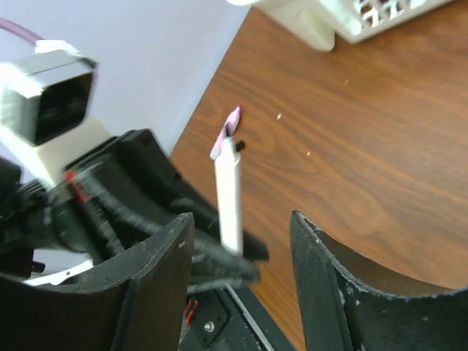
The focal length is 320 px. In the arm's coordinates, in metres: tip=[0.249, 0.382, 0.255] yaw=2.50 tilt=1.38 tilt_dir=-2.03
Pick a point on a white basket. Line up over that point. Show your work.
White basket: at (343, 14)
Where the gripper would land: (412, 273)
Error right in the image ~ 0.010 m (measured in the arm's xy plane; from this camera angle, the point appears left of the landing spot)
Error up in the image ~ 0.277 m
Image right, in the arm's axes = (cos(yaw), sin(yaw)) = (cos(2.50), sin(2.50)) = (-0.801, 0.598)
Image up, in the arm's axes = (-sin(yaw), cos(yaw)) = (-0.598, -0.801)
Move = error right * image right + error up * image up = 0.010 * (-0.801, 0.598) + 0.277 * (-0.598, -0.801) = (-0.174, -0.216) m
New position = tip + move = (0.249, 0.382) + (-0.174, -0.216) = (0.075, 0.166) m
Length of the move = sqrt((-0.174)**2 + (-0.216)**2) = 0.277 m
Already lined up (within 0.02 m)? 0.277 >= 0.02, so no
